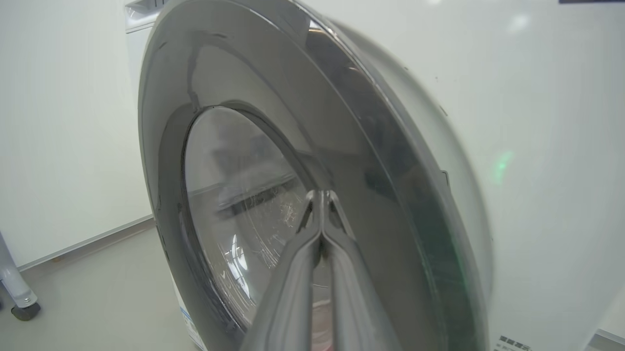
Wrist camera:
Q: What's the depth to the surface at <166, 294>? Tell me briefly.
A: The z-distance from the camera to the surface at <166, 294> is 68.3 cm.
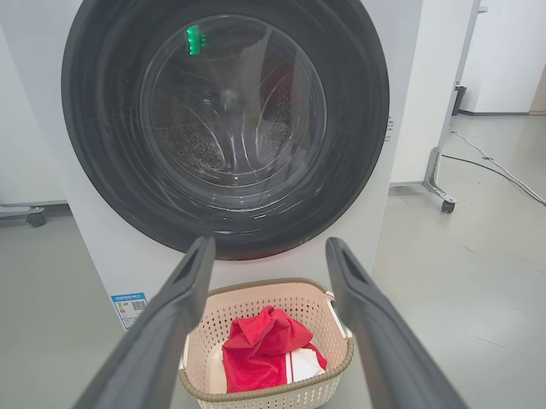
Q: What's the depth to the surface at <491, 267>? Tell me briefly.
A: The z-distance from the camera to the surface at <491, 267> is 79.0 cm.
